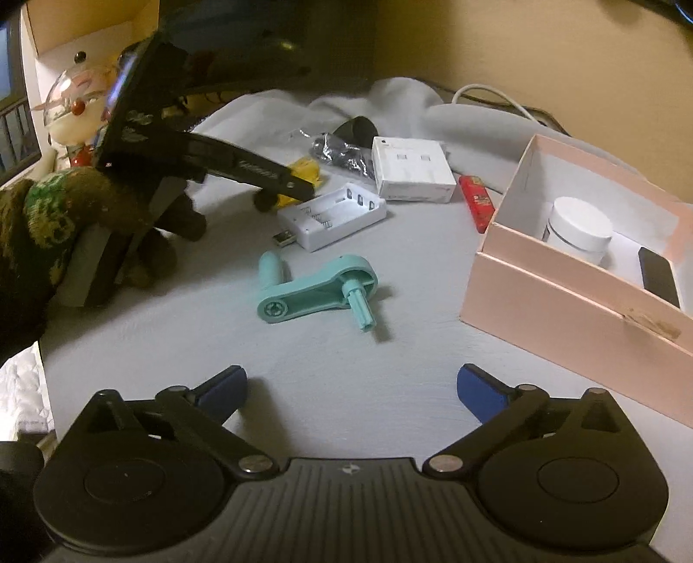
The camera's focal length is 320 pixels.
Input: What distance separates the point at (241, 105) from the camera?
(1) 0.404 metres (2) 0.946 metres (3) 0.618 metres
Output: (1) 0.404 metres
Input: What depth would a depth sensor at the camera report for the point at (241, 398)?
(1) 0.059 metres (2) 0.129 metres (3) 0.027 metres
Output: (2) 0.129 metres
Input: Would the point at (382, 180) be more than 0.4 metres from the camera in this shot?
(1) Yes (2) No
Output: (2) No
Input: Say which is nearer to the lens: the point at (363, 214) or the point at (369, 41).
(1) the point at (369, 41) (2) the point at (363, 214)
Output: (2) the point at (363, 214)
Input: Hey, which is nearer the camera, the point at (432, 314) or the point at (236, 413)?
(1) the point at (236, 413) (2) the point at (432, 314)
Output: (1) the point at (236, 413)
